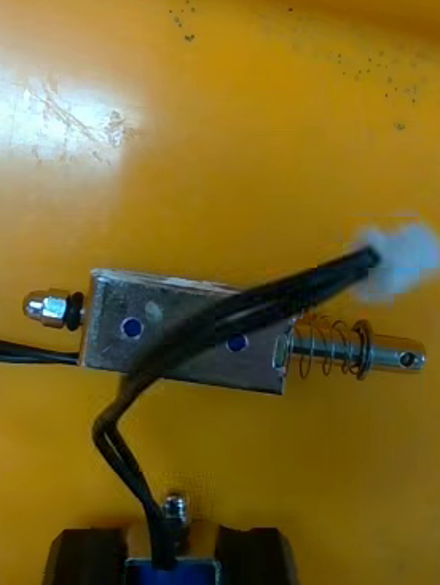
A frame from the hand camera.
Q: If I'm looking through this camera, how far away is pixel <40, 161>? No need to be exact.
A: 10 cm
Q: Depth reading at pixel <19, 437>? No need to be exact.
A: 10 cm
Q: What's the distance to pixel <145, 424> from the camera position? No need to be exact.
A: 11 cm
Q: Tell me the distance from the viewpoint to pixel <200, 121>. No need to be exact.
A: 10 cm
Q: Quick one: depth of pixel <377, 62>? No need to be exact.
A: 10 cm
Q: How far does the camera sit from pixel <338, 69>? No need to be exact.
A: 10 cm
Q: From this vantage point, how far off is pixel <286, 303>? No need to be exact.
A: 9 cm
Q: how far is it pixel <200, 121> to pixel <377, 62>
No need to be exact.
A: 3 cm
